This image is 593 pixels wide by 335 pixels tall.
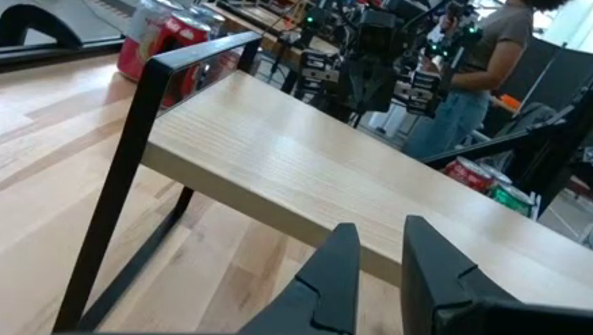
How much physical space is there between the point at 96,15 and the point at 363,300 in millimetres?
4111

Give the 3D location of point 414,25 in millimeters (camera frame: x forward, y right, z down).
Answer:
(608, 167, -200)

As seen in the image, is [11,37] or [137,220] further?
[11,37]

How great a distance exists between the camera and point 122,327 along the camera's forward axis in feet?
0.955

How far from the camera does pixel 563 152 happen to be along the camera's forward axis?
724mm

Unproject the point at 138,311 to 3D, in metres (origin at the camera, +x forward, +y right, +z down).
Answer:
(0.308, -0.109, 0.099)

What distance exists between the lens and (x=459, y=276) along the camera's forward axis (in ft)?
0.254

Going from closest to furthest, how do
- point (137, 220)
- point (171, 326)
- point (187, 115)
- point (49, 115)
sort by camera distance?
point (187, 115) < point (171, 326) < point (137, 220) < point (49, 115)

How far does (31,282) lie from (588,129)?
31.00 inches

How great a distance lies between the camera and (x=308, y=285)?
82mm

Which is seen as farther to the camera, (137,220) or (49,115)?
(49,115)

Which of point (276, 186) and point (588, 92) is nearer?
point (276, 186)

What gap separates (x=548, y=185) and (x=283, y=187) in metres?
0.693

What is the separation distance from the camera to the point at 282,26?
2031 mm

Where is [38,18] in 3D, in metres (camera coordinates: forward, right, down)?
(0.598, -0.343, -0.199)

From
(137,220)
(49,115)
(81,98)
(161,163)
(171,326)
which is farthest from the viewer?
(81,98)

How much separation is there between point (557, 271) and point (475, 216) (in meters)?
0.068

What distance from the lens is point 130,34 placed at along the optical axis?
639 mm

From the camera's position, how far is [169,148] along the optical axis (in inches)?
8.09

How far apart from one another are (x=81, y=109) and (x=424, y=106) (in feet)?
1.408

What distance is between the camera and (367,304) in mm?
437

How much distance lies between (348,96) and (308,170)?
31.4 cm

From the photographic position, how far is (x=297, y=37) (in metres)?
2.009
